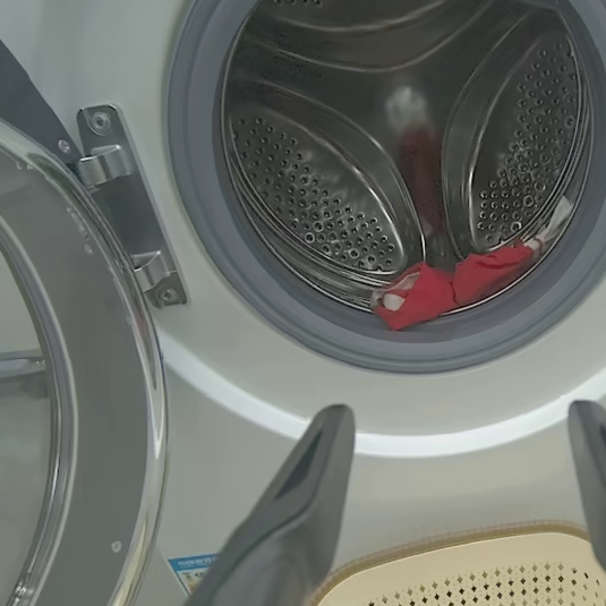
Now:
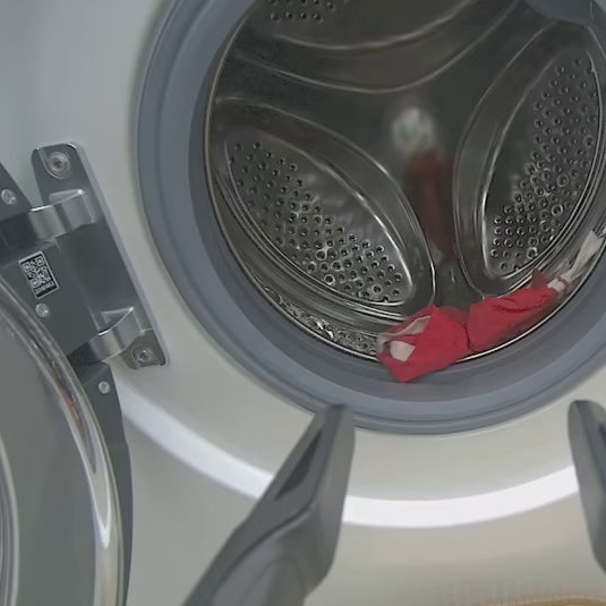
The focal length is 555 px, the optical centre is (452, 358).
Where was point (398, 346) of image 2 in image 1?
[390, 298]
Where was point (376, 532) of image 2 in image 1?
[371, 463]
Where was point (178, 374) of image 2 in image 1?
[197, 313]
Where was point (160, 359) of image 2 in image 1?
[182, 299]
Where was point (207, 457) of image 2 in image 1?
[222, 389]
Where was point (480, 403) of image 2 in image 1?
[463, 344]
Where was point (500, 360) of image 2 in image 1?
[481, 310]
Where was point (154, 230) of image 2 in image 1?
[181, 183]
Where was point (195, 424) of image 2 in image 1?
[211, 360]
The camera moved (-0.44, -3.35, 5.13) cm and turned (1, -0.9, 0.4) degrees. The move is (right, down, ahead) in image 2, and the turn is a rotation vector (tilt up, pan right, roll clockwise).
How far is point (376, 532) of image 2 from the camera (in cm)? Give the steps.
Same point in image 1: (371, 463)
Lens distortion: small
Without the rotation = (371, 463) rotated by (-1, 0.9, -0.4) degrees = (380, 473)
Parallax in y = 473 - 532 = -59 px
Pixels from centre = 473 - 358 = 115 px
Depth = (focal length * move down - pixels from centre * move ahead) / parallax = (555 * (-3.35) - 115 * 5.13) / (-59) = (-1859.25 - 589.95) / (-59) = -2449.2 / (-59) = 41.5 cm
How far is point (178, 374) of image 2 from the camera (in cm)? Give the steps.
Same point in image 1: (197, 313)
Lens distortion: small
Without the rotation = (197, 313) rotated by (-1, 0.9, -0.4) degrees = (208, 325)
Parallax in y = 325 - 374 = -49 px
Pixels from centre = 325 - 358 = -33 px
Depth = (focal length * move down - pixels from centre * move ahead) / parallax = (555 * (-3.35) - (-33) * 5.13) / (-49) = (-1859.25 - (-169.29)) / (-49) = -1689.96 / (-49) = 34.5 cm
